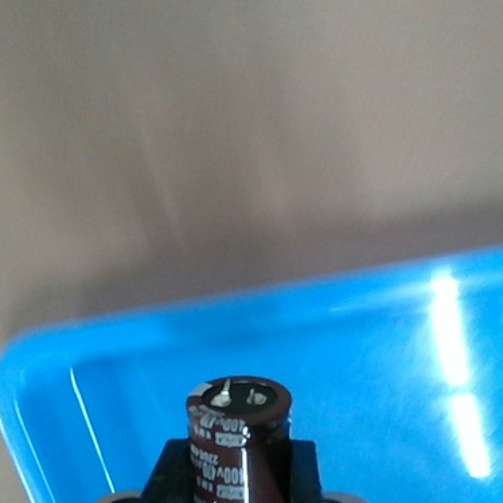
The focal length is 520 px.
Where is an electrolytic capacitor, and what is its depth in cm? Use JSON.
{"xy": [238, 464], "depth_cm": 13.1}
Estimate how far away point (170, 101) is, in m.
0.209
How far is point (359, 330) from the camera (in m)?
0.225
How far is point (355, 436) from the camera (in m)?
0.241
